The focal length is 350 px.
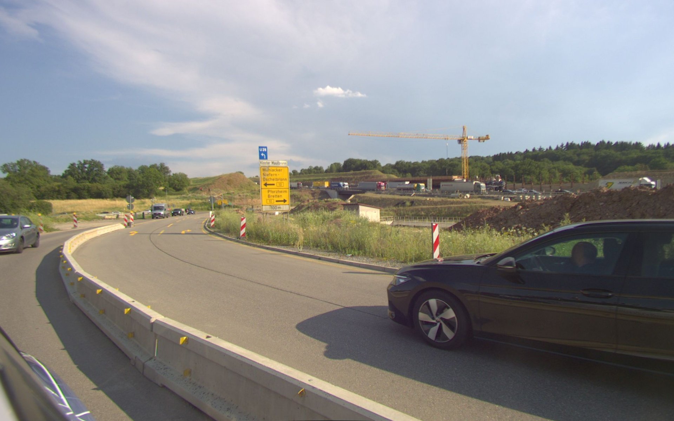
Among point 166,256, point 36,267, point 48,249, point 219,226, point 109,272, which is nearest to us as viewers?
point 109,272

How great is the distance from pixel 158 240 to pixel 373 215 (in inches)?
1930

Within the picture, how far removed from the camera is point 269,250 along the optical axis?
14.8 m

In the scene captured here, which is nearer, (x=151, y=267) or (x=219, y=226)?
(x=151, y=267)

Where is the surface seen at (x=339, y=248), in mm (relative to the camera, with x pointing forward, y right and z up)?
(13721, 314, -1509)

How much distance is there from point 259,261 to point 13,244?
1038 cm

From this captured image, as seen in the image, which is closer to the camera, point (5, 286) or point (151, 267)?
point (5, 286)

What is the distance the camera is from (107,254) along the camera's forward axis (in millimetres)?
13425

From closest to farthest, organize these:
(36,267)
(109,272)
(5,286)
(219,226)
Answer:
(5,286), (109,272), (36,267), (219,226)

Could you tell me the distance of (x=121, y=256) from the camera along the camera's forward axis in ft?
42.0

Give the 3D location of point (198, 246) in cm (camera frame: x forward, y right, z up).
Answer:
(1672, -635, -173)

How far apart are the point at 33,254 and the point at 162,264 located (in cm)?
691

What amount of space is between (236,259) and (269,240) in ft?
15.6

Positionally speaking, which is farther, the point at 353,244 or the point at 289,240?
the point at 289,240

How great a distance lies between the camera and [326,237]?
15070 mm

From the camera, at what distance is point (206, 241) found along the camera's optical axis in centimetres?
1986

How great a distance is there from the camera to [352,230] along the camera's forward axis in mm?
15700

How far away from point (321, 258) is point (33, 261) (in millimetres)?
9230

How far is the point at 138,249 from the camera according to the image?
1532 cm

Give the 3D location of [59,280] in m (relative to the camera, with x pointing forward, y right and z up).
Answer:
(7.90, -6.13, -1.57)

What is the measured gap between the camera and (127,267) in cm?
1007

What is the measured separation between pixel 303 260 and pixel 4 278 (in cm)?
771

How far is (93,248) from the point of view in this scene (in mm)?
15968
